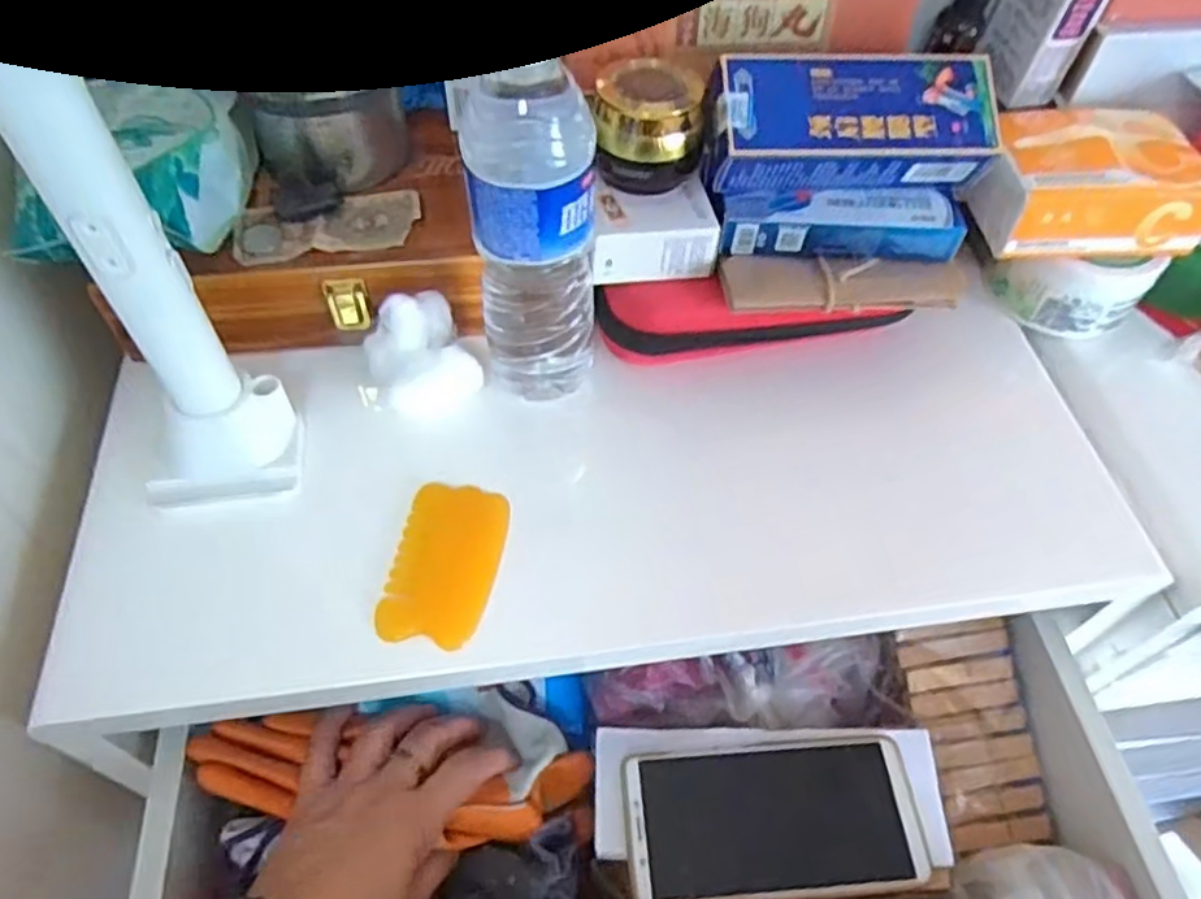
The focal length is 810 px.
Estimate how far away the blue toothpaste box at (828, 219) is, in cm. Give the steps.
Endpoints: (721, 224), (966, 224)
Actual span ≈ 14.2 cm
Span in the image = 966 − 721 = 245 px
Distance from the camera = focal length × actual span / span in the image = 810 × 14.2 / 245 = 46.9 cm
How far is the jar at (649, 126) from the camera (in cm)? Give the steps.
Endpoints: (647, 57), (647, 195)
Actual span ≈ 7.8 cm
Span in the image = 195 − 57 = 138 px
Distance from the camera = focal length × actual span / span in the image = 810 × 7.8 / 138 = 45.8 cm
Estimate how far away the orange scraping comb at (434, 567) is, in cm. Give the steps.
Endpoints: (468, 485), (417, 638)
Actual span ≈ 8.5 cm
Span in the image = √((468 − 417)² + (638 − 485)²) = 161 px
Distance from the camera = focal length × actual span / span in the image = 810 × 8.5 / 161 = 42.8 cm
